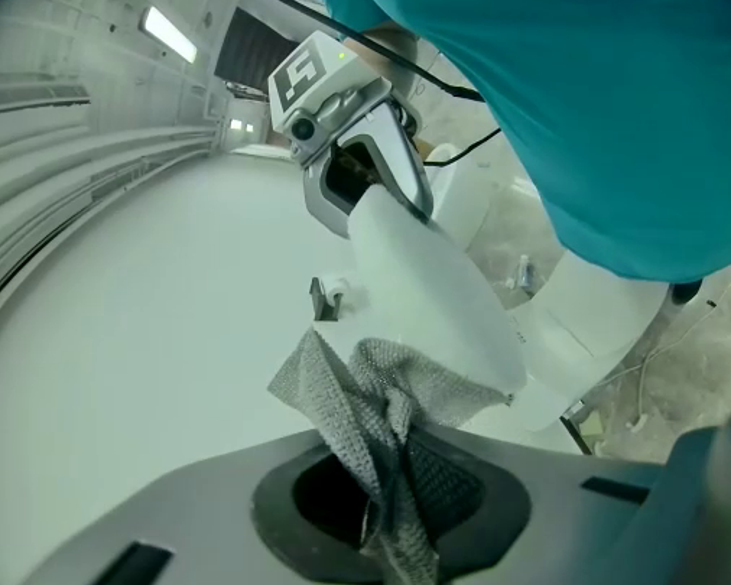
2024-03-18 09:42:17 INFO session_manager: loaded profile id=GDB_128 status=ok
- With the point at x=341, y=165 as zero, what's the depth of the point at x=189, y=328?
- 46.2 cm
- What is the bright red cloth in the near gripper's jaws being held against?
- The cloth in the near gripper is grey, not bright red, and it is up against a white curved object.
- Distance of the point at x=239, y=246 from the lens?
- 111.5 cm
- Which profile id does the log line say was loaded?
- The log line says the loaded profile id was GDB_128.
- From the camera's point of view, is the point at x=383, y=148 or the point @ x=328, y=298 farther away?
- The point @ x=328, y=298
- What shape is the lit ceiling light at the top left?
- A long rectangle
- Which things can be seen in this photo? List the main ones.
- Two grippers, a grey cloth, a white curved object, a white surface, teal clothing, cables, a ceiling light
